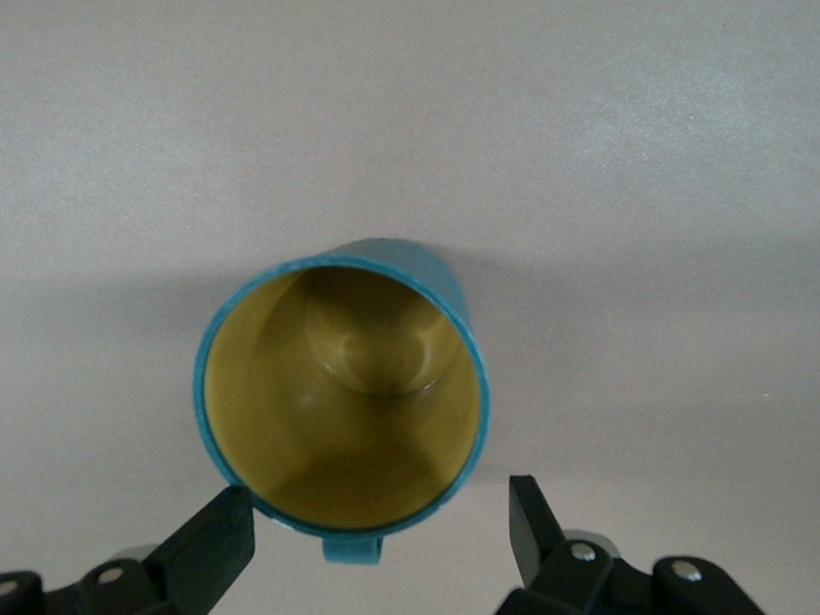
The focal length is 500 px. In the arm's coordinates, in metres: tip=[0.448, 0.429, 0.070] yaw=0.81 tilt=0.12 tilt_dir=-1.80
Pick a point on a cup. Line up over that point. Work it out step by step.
Cup: pixel (341, 390)
Going straight down, the gripper lands at: (380, 490)
Gap right in the image ~ -0.023 m
Gap up in the image ~ 0.018 m
Image right, in the arm's axes = (cos(yaw), sin(yaw)) = (cos(0.81), sin(0.81)) = (0.689, 0.724)
Image up, in the arm's axes = (-sin(yaw), cos(yaw)) = (-0.724, 0.689)
Move = gap right * image right + gap up * image up = -0.023 * (0.689, 0.724) + 0.018 * (-0.724, 0.689) = (-0.029, -0.004) m
Target = tip + move = (0.448, 0.429) + (-0.029, -0.004) = (0.419, 0.425) m
Length of the move = sqrt((-0.029)**2 + (-0.004)**2) = 0.029 m
Lined up to begin with (within 0.02 m)? 0.029 >= 0.02, so no
